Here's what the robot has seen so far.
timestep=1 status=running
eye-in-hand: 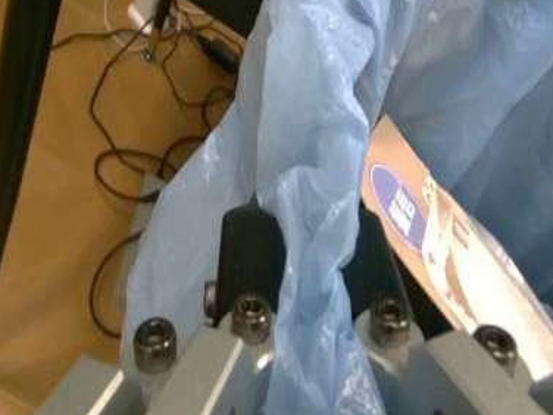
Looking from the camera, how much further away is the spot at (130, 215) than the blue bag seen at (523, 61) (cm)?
about 90.6 cm
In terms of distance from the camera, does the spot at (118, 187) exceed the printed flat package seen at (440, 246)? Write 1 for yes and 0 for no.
1
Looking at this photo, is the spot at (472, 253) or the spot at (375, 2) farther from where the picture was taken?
the spot at (472, 253)
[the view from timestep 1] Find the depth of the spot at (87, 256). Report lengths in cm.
about 99.3 cm
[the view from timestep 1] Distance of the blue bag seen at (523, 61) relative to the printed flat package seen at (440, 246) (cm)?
about 5.7 cm
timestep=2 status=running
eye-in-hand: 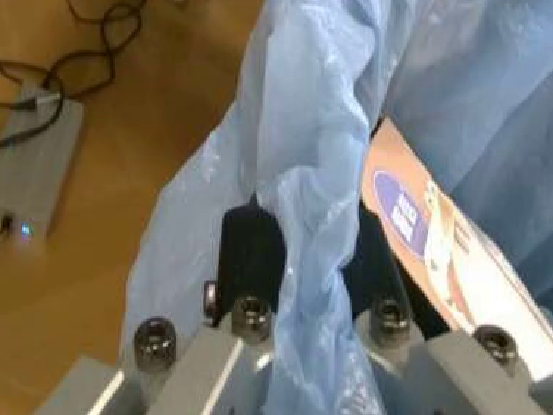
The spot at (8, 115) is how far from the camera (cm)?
about 101.3 cm
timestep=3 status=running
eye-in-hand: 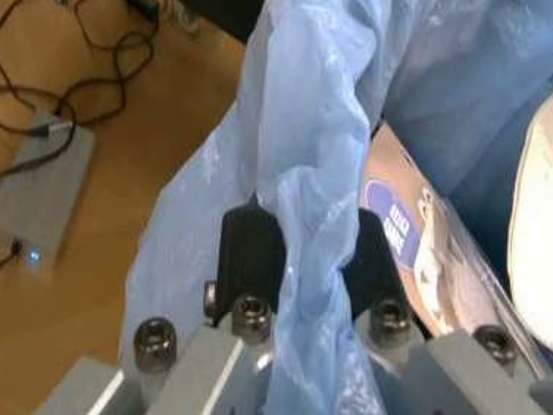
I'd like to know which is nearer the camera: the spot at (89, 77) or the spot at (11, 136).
the spot at (11, 136)
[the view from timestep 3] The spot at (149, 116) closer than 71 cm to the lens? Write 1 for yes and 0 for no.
0
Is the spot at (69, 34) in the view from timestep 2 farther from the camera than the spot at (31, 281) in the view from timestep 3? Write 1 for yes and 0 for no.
1
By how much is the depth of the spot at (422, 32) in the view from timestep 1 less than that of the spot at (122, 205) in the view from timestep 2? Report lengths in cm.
87.6 cm
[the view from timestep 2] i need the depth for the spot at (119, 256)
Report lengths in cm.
about 98.2 cm
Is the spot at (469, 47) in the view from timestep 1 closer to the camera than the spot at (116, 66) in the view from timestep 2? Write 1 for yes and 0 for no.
1
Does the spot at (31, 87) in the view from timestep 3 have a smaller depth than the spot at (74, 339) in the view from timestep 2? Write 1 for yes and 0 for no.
0
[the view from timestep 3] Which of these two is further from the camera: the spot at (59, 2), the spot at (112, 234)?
the spot at (59, 2)
